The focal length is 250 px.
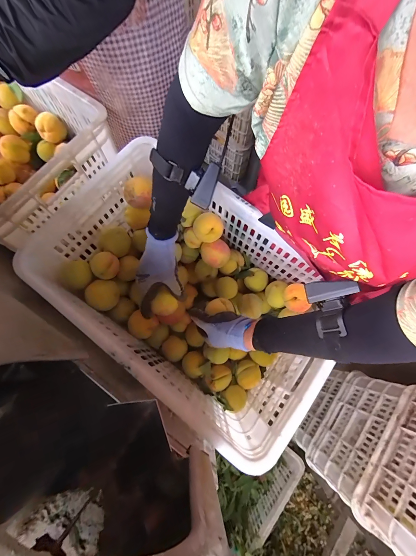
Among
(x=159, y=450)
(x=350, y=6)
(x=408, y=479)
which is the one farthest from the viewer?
(x=408, y=479)

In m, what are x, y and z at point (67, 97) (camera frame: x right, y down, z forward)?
(-0.313, -0.400, 0.550)

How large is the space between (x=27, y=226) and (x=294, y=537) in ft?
5.31

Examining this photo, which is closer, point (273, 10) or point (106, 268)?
point (273, 10)

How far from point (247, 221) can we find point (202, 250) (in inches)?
4.92

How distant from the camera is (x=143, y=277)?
0.45 m

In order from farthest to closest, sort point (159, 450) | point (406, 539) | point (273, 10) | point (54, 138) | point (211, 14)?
point (54, 138) > point (406, 539) > point (159, 450) > point (211, 14) > point (273, 10)

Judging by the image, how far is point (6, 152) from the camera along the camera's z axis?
653 mm

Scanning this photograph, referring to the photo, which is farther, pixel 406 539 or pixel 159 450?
pixel 406 539

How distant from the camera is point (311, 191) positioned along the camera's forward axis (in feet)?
0.77

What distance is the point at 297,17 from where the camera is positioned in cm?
17.8

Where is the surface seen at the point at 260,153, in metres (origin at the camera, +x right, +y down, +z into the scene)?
(0.063, -0.149, 0.298)

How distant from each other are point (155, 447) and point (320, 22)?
1.291 feet

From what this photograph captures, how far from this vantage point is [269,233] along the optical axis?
1.501 ft

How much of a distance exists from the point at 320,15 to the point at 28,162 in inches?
31.81

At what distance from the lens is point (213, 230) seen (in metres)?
0.52

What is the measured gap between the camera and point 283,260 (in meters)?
0.51

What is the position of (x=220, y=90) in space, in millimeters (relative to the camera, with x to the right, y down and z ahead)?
(14, -203, 269)

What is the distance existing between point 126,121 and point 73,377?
52.9cm

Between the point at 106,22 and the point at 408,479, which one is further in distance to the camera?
the point at 408,479

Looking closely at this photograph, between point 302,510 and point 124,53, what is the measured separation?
5.733 feet

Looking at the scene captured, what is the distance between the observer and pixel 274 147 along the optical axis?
26.0 cm

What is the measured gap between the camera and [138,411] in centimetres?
28.9
